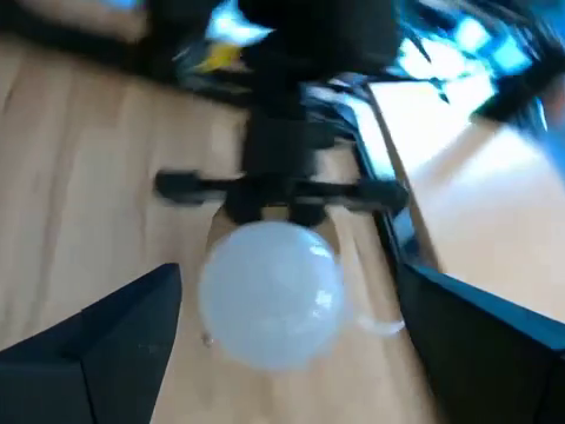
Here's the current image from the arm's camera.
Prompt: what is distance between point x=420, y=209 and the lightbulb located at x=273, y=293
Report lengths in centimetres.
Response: The straight-line distance between point x=420, y=209 and the lightbulb located at x=273, y=293 is 67.1cm.

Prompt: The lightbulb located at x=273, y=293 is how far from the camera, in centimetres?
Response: The z-distance from the camera to the lightbulb located at x=273, y=293 is 14.6cm.

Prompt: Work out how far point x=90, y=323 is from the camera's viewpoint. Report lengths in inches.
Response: Relative to the camera, point x=90, y=323 sits at a depth of 2.7in.

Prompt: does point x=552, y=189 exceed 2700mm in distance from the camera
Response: No

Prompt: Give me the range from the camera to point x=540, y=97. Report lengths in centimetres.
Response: The camera sees point x=540, y=97 at a depth of 123.3cm.

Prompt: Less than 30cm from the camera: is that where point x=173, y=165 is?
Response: No

